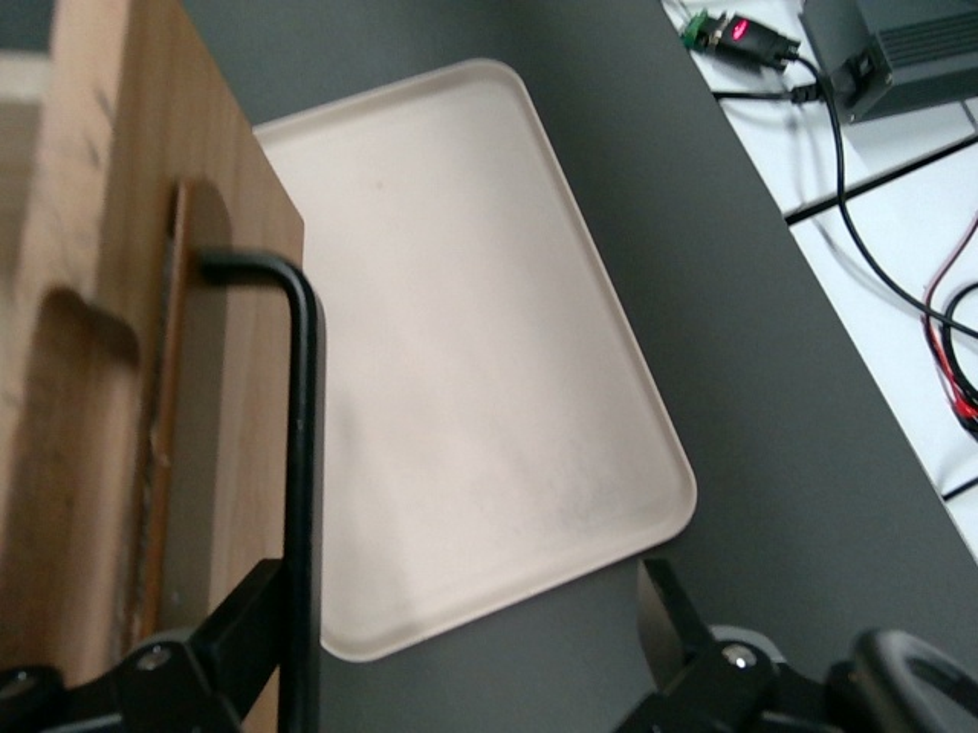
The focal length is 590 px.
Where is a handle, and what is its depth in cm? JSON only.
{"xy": [298, 458], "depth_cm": 14.1}
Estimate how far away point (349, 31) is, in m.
0.467
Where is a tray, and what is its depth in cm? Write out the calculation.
Location: (489, 351)
Edges: (323, 107), (524, 598)
Span in pixels = sqrt((524 - 323)**2 + (598 - 107)**2) = 531 px
True span ~ 38.6 cm
Distance from the camera = focal length * true span / span in pixels = 590 * 38.6 / 531 = 42.9 cm
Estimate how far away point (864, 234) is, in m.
0.467
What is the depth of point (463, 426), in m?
0.403
